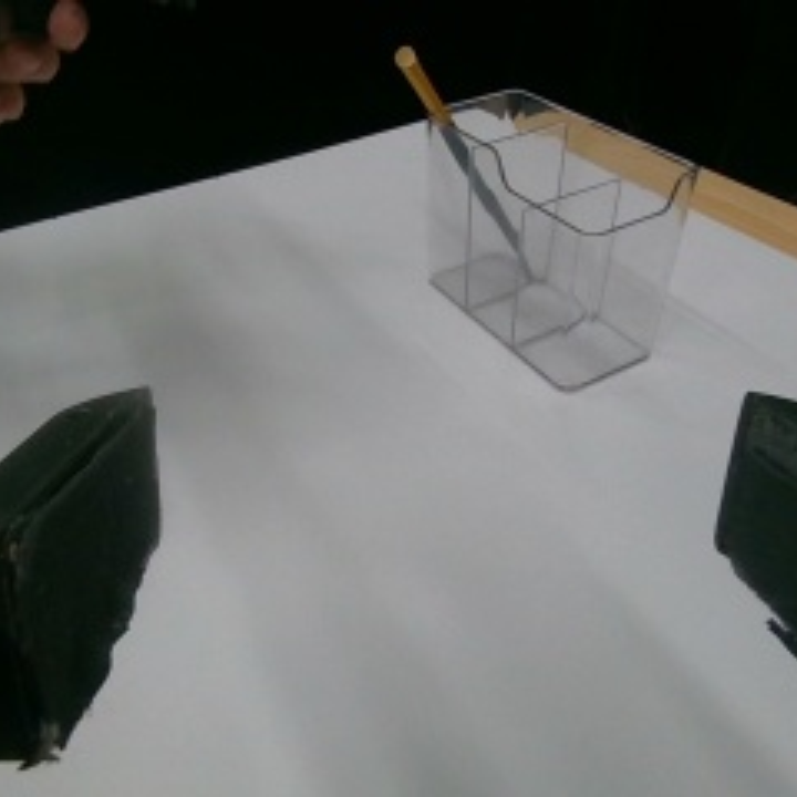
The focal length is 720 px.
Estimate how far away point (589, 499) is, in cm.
30.0
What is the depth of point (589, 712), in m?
0.232
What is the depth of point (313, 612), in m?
0.266
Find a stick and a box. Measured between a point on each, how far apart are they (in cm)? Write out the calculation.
Stick: at (443, 114), depth ≈ 36.7 cm
Box: at (552, 234), depth ≈ 31.1 cm
Difference in the image plane ≈ 8.5 cm
Depth difference = 36.7 − 31.1 = 5.6 cm
Total distance = √(difference in the image plane² + depth difference²) = √(8.5² + 5.6²) = 10.2 cm
